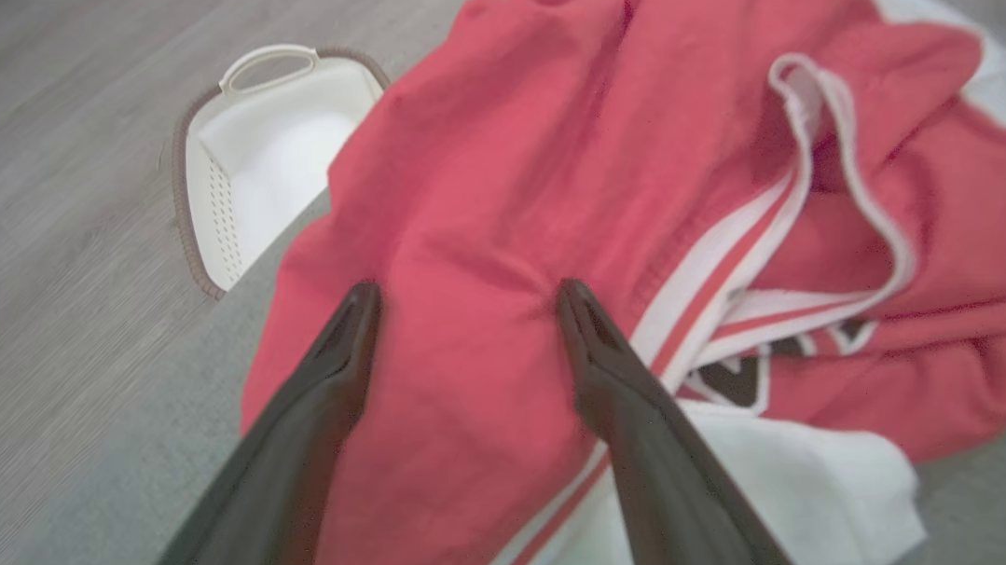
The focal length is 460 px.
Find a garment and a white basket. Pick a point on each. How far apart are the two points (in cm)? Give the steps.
Garment: pixel (734, 136), depth ≈ 11.7 cm
White basket: pixel (262, 133), depth ≈ 54.3 cm
Gap in the image plane ≈ 33.6 cm
Depth gap = 54.3 − 11.7 = 42.6 cm
Distance = √(gap in the image plane² + depth gap²) = √(33.6² + 42.6²) = 54.3 cm
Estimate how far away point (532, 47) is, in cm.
11.9
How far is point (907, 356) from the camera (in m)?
0.107
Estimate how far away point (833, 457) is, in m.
0.090
